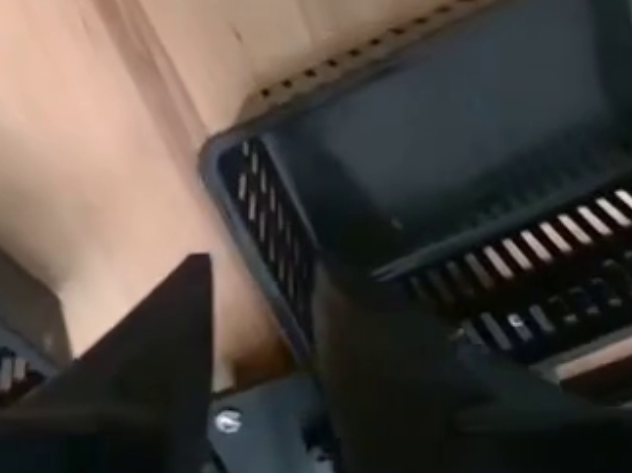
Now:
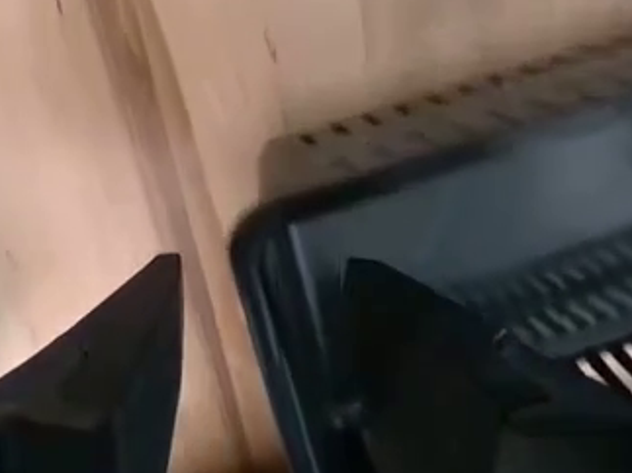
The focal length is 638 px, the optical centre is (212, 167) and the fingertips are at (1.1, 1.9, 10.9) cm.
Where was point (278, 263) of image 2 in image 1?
[242, 178]
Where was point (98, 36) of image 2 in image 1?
[115, 42]
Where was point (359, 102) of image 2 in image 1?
[307, 62]
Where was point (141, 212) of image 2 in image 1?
[167, 163]
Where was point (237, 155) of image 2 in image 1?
[225, 111]
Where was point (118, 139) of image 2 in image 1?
[143, 115]
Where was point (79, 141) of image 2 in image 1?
[116, 119]
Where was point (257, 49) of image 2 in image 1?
[227, 36]
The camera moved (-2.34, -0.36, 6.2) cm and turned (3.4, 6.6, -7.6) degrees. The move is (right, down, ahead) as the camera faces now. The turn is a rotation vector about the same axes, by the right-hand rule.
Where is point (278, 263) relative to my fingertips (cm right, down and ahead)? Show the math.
Match in image 1: (242, 178)
Lens distortion: small
Without the rotation = (242, 178) rotated by (-3.4, -6.6, 7.6) degrees = (164, 215)
Shift in x = 164 − 278 = -114 px
Pixels from centre = 164 − 212 = -48 px
Depth = (focal length × move right − pixels from centre × move ahead) / shift = (638 × (-2.34) − (-48) × 6.2) / (-114) = (-1492.92 − (-297.6)) / (-114) = -1195.32 / (-114) = 10.5 cm
Right of the camera = (x − centre x) × depth / focal length = (278 − 212) × 10.5 / 638 = 1.1 cm
Down from the camera = (y − centre y) × depth / focal length = (263 − 167) × 10.5 / 638 = 1.6 cm
Offset = (right, down, depth) − fingertips = (1.1, 1.6, 10.5) − (1.1, 1.9, 10.9) = (0.0, -0.3, -0.4) cm
Between the fingers? yes
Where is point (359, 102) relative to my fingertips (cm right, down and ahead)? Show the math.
Match in image 1: (307, 62)
Lens distortion: small
Without the rotation = (307, 62) rotated by (-3.4, -6.6, 7.6) degrees = (243, 110)
Shift in x = 243 − 359 = -116 px
Pixels from centre = 243 − 212 = 31 px
Depth = (focal length × move right − pixels from centre × move ahead) / shift = (638 × (-2.34) − 31 × 6.2) / (-116) = (-1492.92 − 192.2) / (-116) = -1685.12 / (-116) = 14.5 cm
Right of the camera = (x − centre x) × depth / focal length = (359 − 212) × 14.5 / 638 = 3.3 cm
Down from the camera = (y − centre y) × depth / focal length = (102 − 167) × 14.5 / 638 = -1.5 cm
Offset = (right, down, depth) − fingertips = (3.3, -1.5, 14.5) − (1.1, 1.9, 10.9) = (2.2, -3.4, 3.6) cm
Between the fingers? no
